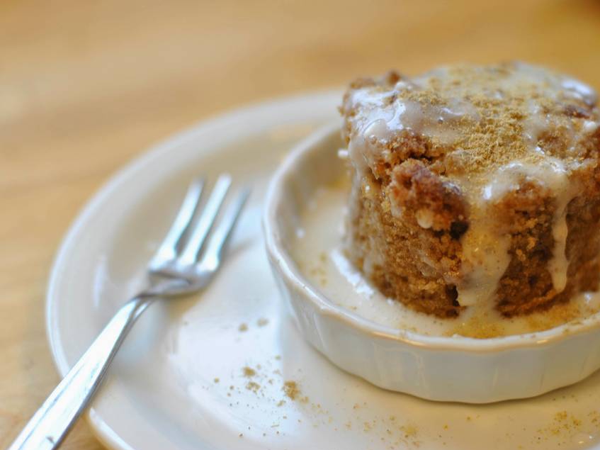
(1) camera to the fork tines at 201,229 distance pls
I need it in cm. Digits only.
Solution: 29.1
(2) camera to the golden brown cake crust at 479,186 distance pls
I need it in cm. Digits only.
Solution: 22.7
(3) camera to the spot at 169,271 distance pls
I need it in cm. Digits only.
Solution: 27.7
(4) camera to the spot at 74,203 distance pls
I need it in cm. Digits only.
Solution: 32.5
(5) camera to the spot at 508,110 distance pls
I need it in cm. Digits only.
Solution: 24.4
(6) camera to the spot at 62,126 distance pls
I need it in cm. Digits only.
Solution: 37.3
